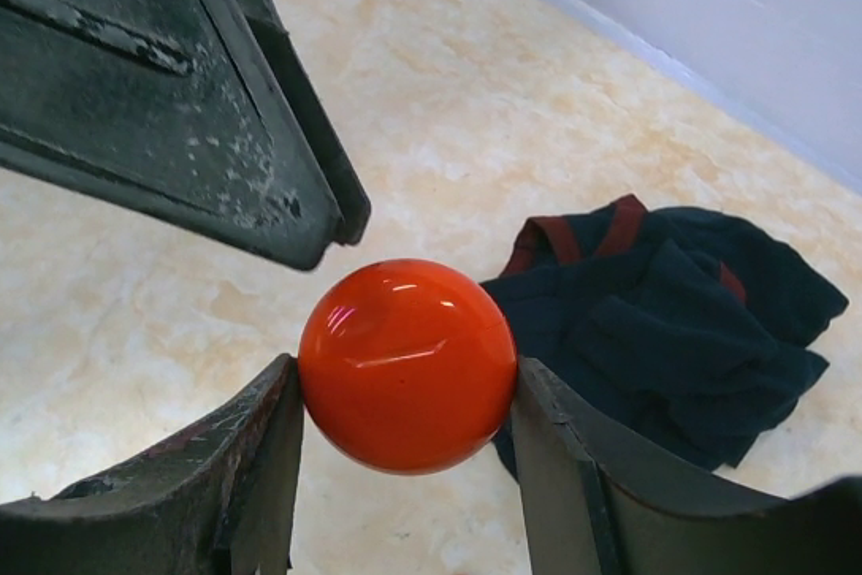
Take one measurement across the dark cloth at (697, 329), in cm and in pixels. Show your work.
Real size ~ 20.1 cm
Endpoints: (534, 217), (797, 399)
Apparent size = sqrt((797 - 534)**2 + (399 - 217)**2) = 320 px
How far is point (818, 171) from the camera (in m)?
0.54
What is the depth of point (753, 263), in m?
0.39
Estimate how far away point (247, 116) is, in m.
0.10
